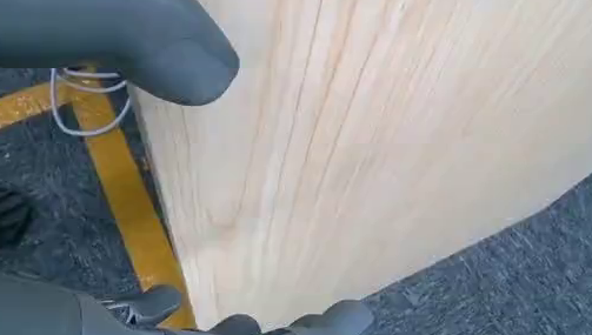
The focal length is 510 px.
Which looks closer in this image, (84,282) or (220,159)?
(220,159)

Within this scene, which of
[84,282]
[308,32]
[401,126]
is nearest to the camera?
[308,32]

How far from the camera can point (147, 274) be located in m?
0.635

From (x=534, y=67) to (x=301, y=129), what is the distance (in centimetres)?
14.0

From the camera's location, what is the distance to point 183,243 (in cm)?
25.1

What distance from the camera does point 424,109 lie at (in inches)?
10.05

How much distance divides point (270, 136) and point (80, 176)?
556 millimetres

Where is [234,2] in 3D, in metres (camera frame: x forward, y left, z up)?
(0.136, 0.017, 0.044)

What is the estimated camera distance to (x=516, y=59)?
0.840 feet

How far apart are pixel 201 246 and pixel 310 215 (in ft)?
0.235

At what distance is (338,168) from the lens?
0.266 m

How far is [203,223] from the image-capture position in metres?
0.242

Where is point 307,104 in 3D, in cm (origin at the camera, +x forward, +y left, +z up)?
(19.8, -0.4, 2.4)

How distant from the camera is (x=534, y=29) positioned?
240 millimetres

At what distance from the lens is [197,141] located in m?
0.182

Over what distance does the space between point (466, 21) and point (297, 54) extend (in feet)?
0.248

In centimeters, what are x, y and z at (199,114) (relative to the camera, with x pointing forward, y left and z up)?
(17.0, 3.3, 1.8)

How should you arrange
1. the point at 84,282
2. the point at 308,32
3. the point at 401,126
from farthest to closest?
the point at 84,282 → the point at 401,126 → the point at 308,32

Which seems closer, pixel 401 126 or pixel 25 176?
pixel 401 126

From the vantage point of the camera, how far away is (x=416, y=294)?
675 mm

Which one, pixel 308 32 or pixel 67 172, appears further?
pixel 67 172

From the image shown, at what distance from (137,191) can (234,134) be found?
531 millimetres

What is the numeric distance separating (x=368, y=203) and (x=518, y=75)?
4.60 inches
